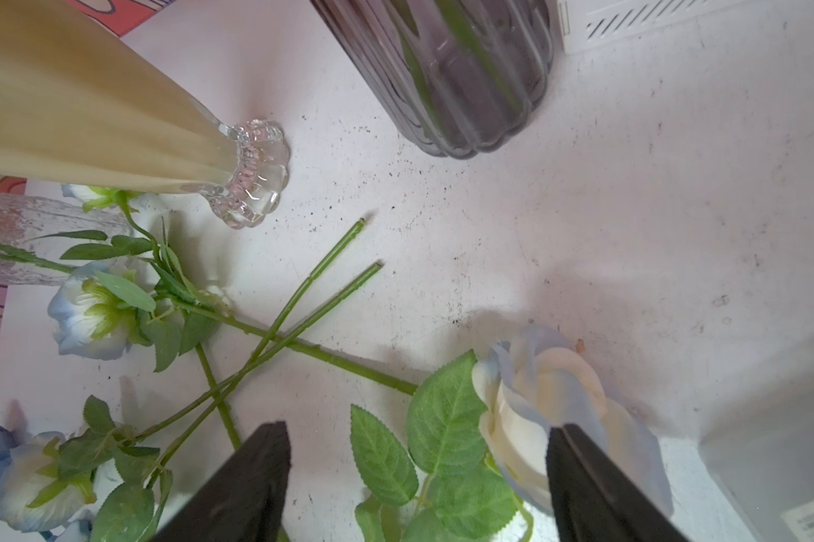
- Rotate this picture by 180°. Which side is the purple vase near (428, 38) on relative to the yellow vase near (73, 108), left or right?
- Left
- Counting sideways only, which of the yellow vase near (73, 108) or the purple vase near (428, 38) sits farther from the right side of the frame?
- The yellow vase
